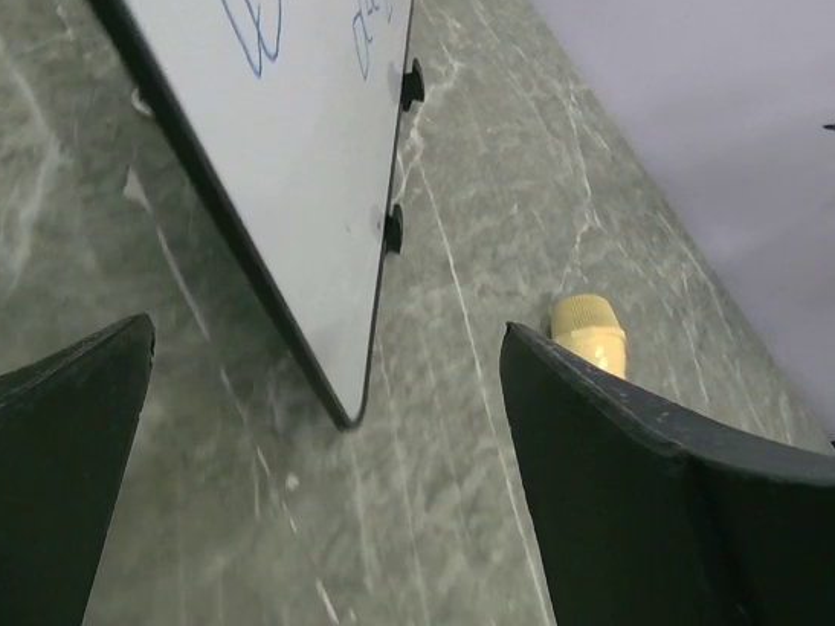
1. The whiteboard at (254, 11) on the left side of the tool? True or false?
True
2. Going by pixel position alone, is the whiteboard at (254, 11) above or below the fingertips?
Above
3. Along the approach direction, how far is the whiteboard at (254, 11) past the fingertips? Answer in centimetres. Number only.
9.3
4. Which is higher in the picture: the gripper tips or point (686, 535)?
The gripper tips
